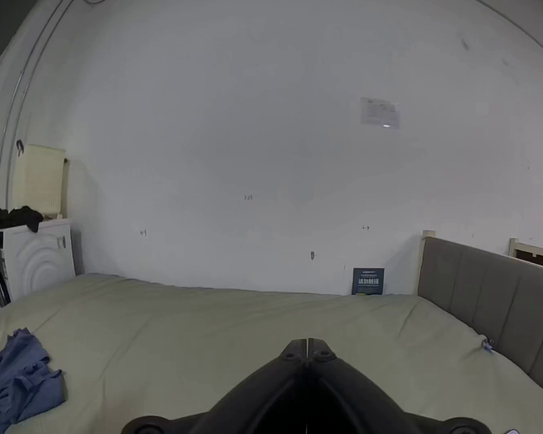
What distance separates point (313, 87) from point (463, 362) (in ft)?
4.448

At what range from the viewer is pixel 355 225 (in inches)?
44.07

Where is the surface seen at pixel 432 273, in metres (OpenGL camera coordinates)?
(0.744, -0.250, -0.863)

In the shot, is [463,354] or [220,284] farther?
[220,284]

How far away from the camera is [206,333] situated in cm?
67.4

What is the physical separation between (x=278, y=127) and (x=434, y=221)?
0.998 meters

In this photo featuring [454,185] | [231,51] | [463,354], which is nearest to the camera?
[463,354]

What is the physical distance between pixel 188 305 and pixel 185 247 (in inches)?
15.96

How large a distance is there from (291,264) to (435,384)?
0.875 metres

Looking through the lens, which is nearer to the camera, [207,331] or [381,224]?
[207,331]

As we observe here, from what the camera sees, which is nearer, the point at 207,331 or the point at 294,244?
the point at 207,331

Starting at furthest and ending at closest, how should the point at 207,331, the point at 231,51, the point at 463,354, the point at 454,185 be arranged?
the point at 231,51
the point at 454,185
the point at 207,331
the point at 463,354

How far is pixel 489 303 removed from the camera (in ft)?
1.516

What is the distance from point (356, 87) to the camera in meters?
1.092

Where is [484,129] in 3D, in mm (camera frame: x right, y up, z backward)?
(1338, 640, -993)

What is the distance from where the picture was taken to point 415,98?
1.051m

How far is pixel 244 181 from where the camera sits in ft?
3.853

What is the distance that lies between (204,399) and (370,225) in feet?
3.443

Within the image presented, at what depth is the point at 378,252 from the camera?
43.64 inches

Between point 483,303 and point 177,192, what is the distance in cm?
146.8

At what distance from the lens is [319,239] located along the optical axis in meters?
1.142

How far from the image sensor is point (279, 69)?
113.7cm

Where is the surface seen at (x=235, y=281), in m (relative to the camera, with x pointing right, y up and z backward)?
(-0.196, -0.338, -1.192)
